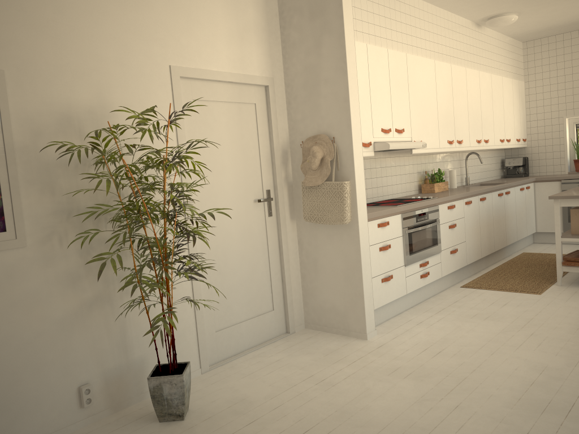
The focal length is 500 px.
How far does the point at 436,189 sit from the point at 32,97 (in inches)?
165

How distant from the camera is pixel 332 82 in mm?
3683

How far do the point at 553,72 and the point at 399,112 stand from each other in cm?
383

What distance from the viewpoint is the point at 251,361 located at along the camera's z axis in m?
3.50

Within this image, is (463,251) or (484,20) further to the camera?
(484,20)

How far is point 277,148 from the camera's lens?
3915mm

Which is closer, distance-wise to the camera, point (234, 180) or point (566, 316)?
point (234, 180)

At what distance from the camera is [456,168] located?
6383 millimetres

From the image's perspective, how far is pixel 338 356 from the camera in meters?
3.46

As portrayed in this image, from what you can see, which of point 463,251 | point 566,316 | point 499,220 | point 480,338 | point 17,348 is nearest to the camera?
point 17,348

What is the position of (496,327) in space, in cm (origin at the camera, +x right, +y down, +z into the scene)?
(156, 86, 378)

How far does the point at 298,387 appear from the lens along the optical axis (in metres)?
3.01

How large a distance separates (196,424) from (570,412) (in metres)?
1.90

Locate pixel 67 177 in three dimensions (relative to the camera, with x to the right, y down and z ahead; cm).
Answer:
(-119, -19, 270)

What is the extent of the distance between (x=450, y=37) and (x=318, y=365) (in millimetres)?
4024

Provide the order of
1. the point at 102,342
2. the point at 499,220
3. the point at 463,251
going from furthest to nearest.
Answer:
the point at 499,220
the point at 463,251
the point at 102,342

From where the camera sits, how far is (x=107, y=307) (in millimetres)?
2861

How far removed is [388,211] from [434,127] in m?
1.63

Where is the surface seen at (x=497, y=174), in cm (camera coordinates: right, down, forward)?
(309, -57, 747)

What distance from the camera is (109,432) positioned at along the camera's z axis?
2.66 meters

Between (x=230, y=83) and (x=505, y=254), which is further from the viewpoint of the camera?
(x=505, y=254)

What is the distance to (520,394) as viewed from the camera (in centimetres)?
270

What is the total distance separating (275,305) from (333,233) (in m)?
0.73
